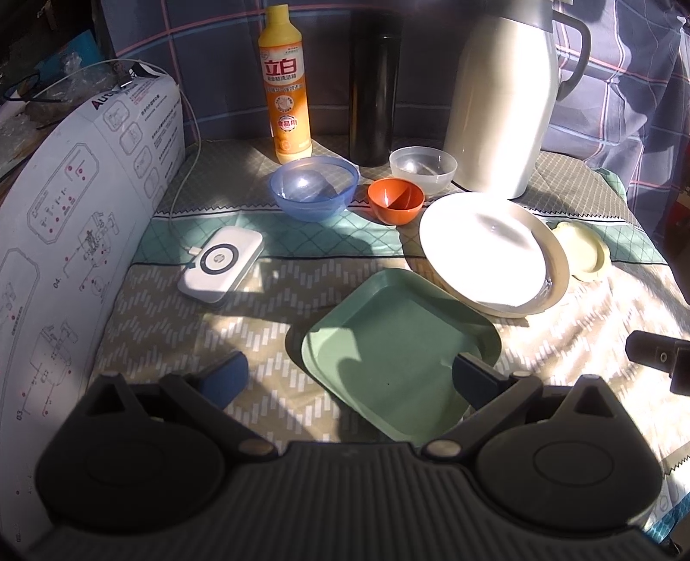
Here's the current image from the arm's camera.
<question>Give the depth of point column 242, row 363 relative to the camera.</question>
<answer>0.133 meters</answer>
<question>Point column 210, row 130 and point column 489, row 204: which is further from the camera?</question>
<answer>Point column 210, row 130</answer>
<question>How far does the camera sit from point column 152, row 177?</question>
<answer>0.381 meters</answer>
<question>How much distance separates the camera from point column 505, row 256?</question>
<answer>0.354 meters</answer>
<question>what's the real distance point column 210, row 130 to point column 155, row 275</question>
<answer>0.307 meters</answer>
<question>Guess how far point column 155, row 275 is from the lens.</question>
<answer>0.331 meters</answer>
<question>Point column 505, row 256 and point column 242, row 363: distance?</question>
<answer>0.328 meters</answer>
